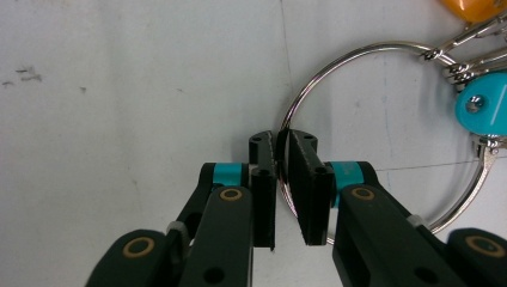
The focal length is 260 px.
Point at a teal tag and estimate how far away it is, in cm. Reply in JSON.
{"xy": [484, 113], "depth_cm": 9.0}
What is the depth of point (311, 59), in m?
0.096
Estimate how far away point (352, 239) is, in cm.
6.2
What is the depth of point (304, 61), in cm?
9.7
